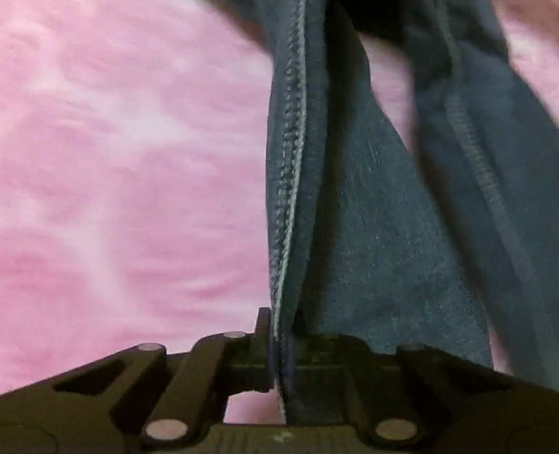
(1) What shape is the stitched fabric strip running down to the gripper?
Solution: It is long, narrow and nearly straight.
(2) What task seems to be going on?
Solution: Grasping or folding a garment
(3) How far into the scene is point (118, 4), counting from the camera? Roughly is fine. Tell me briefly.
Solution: 289 millimetres, roughly.
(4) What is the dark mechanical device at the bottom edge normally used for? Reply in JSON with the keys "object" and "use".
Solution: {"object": "gripper", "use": "grasping and holding objects"}
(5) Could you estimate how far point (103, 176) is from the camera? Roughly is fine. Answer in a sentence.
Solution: The depth is 242 millimetres.
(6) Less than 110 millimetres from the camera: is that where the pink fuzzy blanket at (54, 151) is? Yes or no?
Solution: No.
